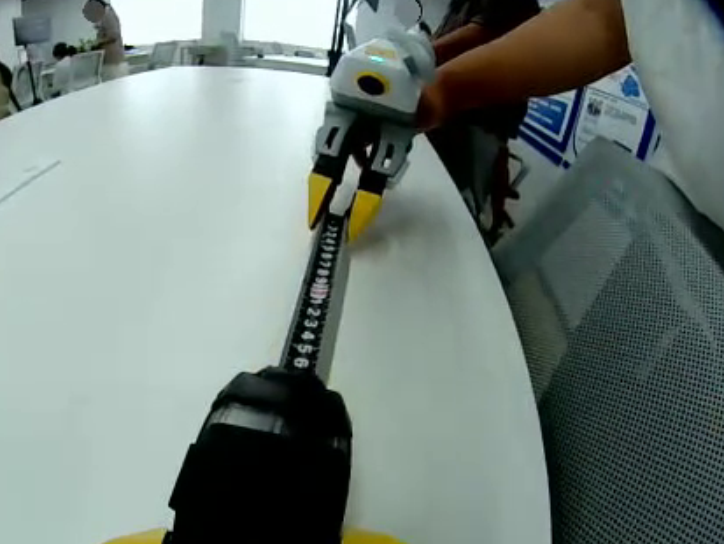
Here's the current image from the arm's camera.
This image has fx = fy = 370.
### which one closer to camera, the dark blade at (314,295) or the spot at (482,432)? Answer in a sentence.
In the depth comparison of the dark blade at (314,295) and the spot at (482,432), the closer one is the spot at (482,432).

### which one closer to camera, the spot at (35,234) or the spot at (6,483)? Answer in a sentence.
In the depth comparison of the spot at (35,234) and the spot at (6,483), the closer one is the spot at (6,483).

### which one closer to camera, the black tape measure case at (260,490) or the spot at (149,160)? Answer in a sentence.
In the depth comparison of the black tape measure case at (260,490) and the spot at (149,160), the closer one is the black tape measure case at (260,490).

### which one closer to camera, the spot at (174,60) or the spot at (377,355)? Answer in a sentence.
In the depth comparison of the spot at (174,60) and the spot at (377,355), the closer one is the spot at (377,355).

